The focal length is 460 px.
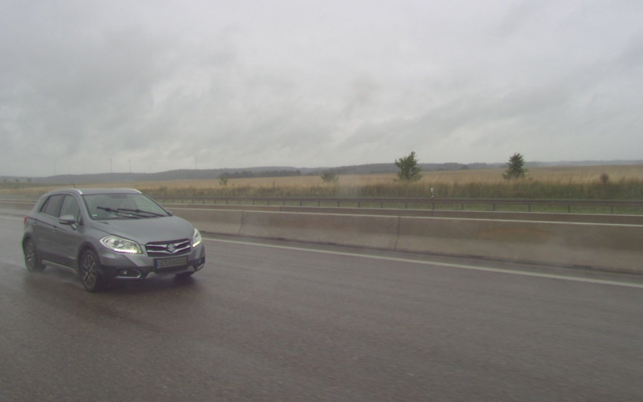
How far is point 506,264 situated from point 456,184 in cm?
2471

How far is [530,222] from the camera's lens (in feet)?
37.0

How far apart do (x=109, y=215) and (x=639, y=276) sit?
918 centimetres

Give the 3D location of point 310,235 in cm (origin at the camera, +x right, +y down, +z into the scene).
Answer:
(-32, 96, 1308)

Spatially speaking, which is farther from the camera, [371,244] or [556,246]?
[371,244]

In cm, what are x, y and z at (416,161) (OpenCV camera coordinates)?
(870, -356, 4207)

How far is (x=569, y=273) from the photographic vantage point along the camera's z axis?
866 cm

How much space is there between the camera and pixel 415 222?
11.0 m

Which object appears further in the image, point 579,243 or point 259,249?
point 259,249

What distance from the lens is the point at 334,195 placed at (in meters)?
39.4

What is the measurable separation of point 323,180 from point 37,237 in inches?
1619

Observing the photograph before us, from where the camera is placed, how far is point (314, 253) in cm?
1139

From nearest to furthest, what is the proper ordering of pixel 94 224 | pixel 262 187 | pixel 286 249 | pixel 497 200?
pixel 94 224, pixel 286 249, pixel 497 200, pixel 262 187

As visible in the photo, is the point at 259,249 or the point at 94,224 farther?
the point at 259,249

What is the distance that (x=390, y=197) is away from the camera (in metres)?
35.5

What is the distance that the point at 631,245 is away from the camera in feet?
27.4

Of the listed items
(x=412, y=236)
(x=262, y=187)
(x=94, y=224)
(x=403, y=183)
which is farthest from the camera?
(x=262, y=187)

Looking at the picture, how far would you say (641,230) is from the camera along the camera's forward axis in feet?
27.1

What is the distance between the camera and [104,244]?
8822 millimetres

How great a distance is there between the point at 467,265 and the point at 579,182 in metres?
22.6

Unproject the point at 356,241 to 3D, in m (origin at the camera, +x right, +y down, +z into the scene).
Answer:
(0.91, 1.03, 12.01)

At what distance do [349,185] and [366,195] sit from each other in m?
2.77

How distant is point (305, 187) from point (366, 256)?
31209 millimetres
